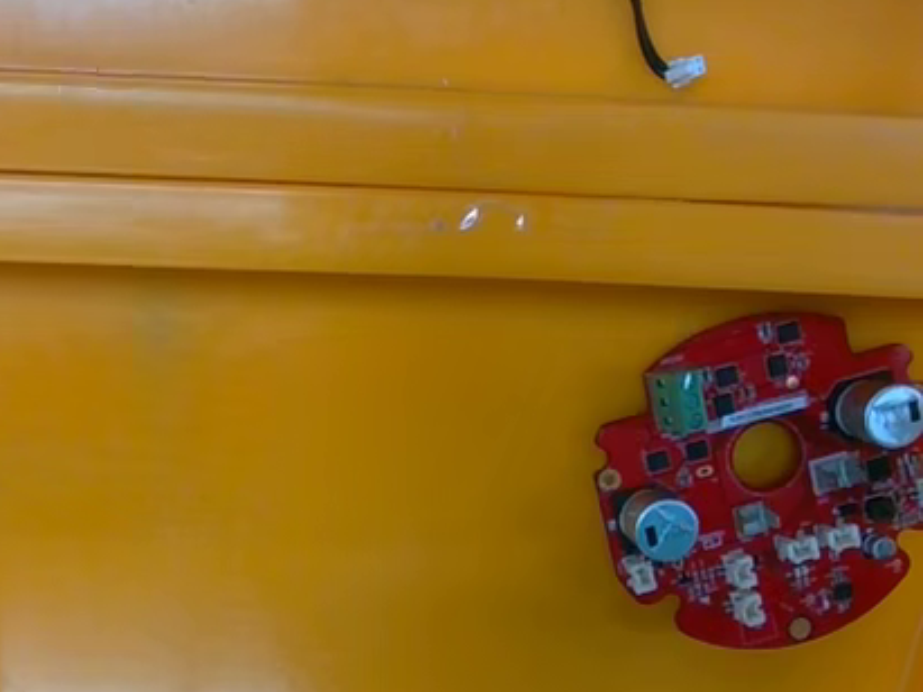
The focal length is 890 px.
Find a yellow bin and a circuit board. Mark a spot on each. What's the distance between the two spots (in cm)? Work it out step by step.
Yellow bin: at (243, 299), depth ≈ 22.4 cm
Circuit board: at (820, 549), depth ≈ 23.6 cm
Gap across the image ≈ 16.6 cm
Depth gap = 23.6 - 22.4 = 1.2 cm
Distance = √(gap across the image² + depth gap²) = √(16.6² + 1.2²) = 16.6 cm
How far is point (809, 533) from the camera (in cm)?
23.6
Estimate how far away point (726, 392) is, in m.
0.23
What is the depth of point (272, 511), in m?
0.24
